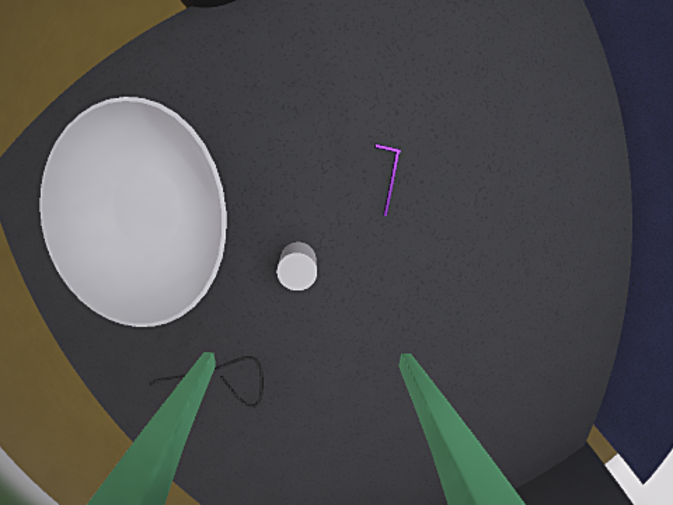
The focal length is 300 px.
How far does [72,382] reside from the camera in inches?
45.06

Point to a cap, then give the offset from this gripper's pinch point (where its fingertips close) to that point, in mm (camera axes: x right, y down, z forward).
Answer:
[297, 267], offset (-16, -37, 97)

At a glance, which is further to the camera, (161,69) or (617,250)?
(617,250)

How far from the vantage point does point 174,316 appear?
0.666 ft

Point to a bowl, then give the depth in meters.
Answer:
[133, 212], 0.224 meters

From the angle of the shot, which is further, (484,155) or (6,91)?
(6,91)

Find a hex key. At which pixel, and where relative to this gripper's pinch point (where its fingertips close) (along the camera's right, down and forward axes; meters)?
(393,174), offset (0.059, -0.111, 0.113)

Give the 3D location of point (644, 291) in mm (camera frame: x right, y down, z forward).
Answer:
(534, 65, 330)

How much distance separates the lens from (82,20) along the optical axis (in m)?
0.669

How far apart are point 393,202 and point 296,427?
0.269 meters

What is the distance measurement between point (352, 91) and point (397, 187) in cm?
8.6

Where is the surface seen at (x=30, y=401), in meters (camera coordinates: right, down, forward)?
(-2.181, 1.105, 1.182)

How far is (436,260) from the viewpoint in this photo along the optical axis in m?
0.267

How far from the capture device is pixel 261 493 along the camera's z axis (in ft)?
1.173

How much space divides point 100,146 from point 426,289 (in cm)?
31.8

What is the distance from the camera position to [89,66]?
2.454 feet

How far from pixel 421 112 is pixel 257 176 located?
0.477ft

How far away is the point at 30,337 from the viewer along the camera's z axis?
104.4 cm

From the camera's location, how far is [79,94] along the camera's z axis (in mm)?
187
